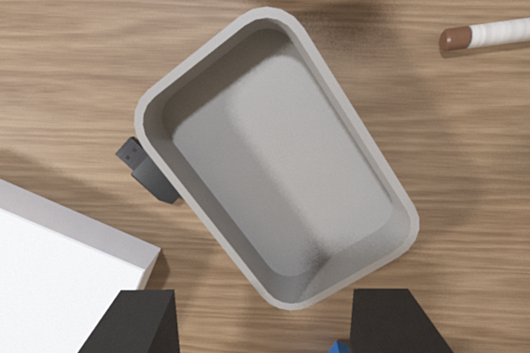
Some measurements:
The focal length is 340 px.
Operator: The tray at column 276, row 161: nearer than 20 centimetres to the end effector's fingertips? Reply YES or NO.
Robot: YES
Operator: The pen at column 520, row 30: nearer than 40 centimetres to the end effector's fingertips? Reply YES or NO.
Robot: YES
Operator: The box at column 13, row 276: nearer than 30 centimetres to the end effector's fingertips? Reply YES or NO.
Robot: YES
Operator: The USB stick at column 147, row 171: nearer than 6.4 centimetres to the end effector's fingertips? Reply YES or NO.
Robot: NO
